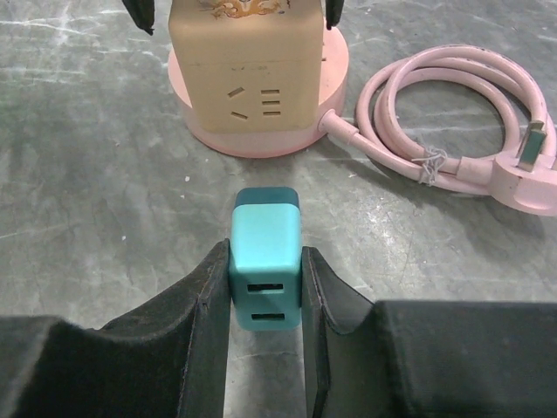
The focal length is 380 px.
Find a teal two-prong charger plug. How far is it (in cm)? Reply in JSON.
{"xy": [264, 229], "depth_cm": 13.7}
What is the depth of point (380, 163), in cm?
19.8
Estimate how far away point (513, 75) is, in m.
0.211
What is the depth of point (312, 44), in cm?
13.9
